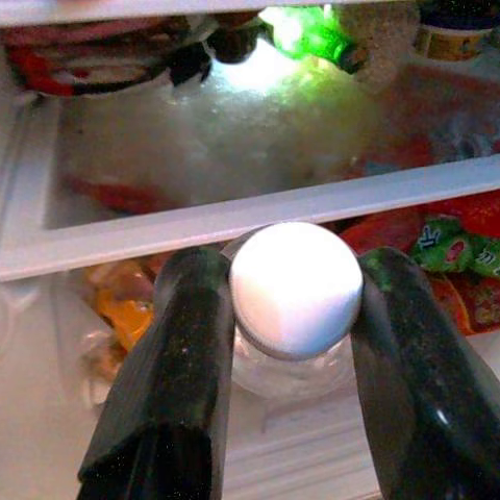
Input: Taking image rows numbered from the top, is the row of the bottle located at (302,31) minus the row of the white cap located at (295,275) negative or positive?
Output: Negative.
Input: If you moved straight from the lens to each object at the same pace, which trip, to the bottle located at (302,31) or the white cap located at (295,275), would be quicker?
Output: The white cap.
Input: If this image loads line by line from the bottom up, which of the bottle located at (302,31) or the white cap located at (295,275) appears on screen first?
Output: The white cap.
Input: If the bottle located at (302,31) were put where the white cap located at (295,275) is and the white cap located at (295,275) where the bottle located at (302,31) is, would the white cap located at (295,275) be moving toward the camera?
Output: No.
